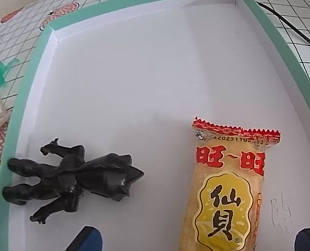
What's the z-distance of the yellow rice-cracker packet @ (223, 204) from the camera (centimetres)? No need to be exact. roughly 11 centimetres
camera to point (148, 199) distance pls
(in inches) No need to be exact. roughly 6 inches
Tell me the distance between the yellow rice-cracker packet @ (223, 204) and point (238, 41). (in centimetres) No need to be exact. roughly 16 centimetres
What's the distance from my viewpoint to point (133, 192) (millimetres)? roughly 148 millimetres
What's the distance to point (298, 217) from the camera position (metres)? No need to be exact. roughly 0.12 metres
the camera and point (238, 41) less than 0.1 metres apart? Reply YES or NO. NO
